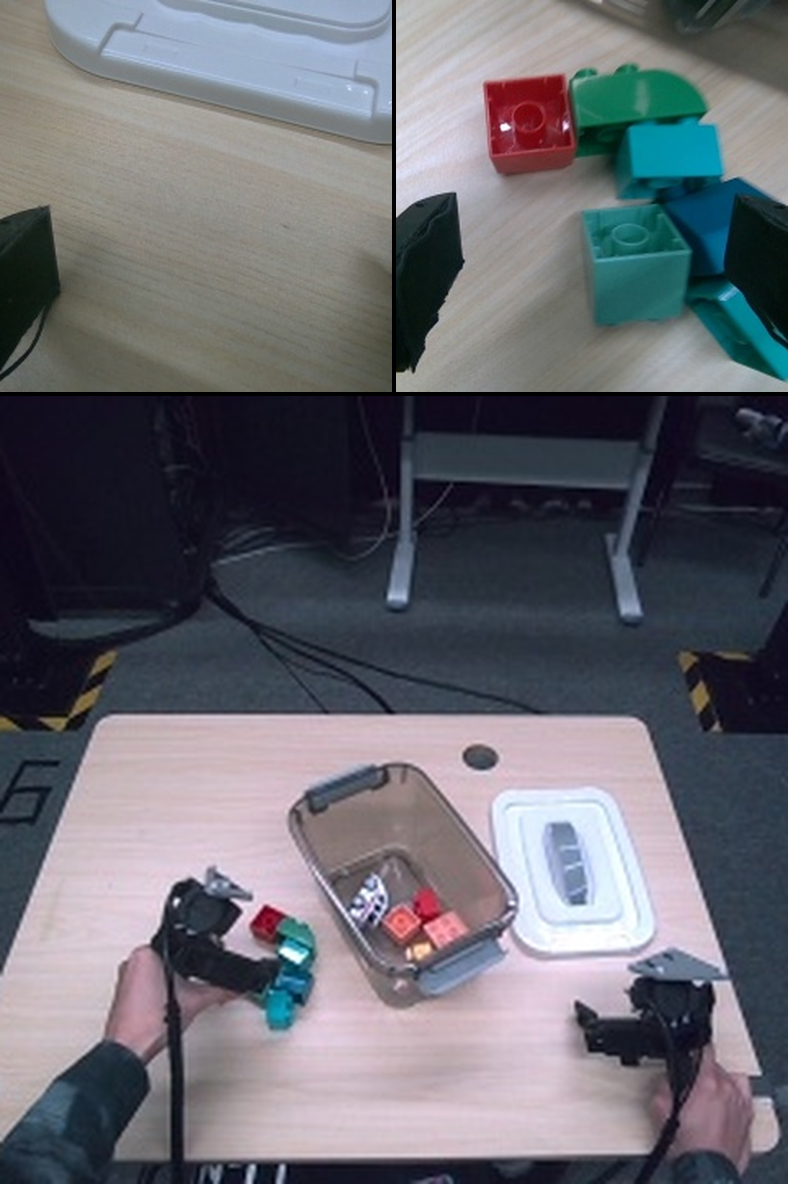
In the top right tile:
I'm wondering how far the red brick at pixel (x=530, y=124) is from the green brick at pixel (x=636, y=102). Answer in a sentence.

My estimate is 4.2 centimetres.

How wide should I open the fingers to get around the pale teal brick at pixel (x=635, y=261)? Tell me briefly.

Somewhere near 3.3 centimetres.

Order the red brick at pixel (x=530, y=124) and the pale teal brick at pixel (x=635, y=261) by distance to the camera: which is closest? Answer in a sentence.

The closer one is the pale teal brick.

How much distance separates the camera from the green brick at pixel (x=636, y=102)? Answer in a sentence.

It's 12.6 centimetres away.

Can you measure the pale teal brick at pixel (x=635, y=261) to the blue brick at pixel (x=707, y=224)? Answer in a sentence.

That's roughly 2.8 centimetres.

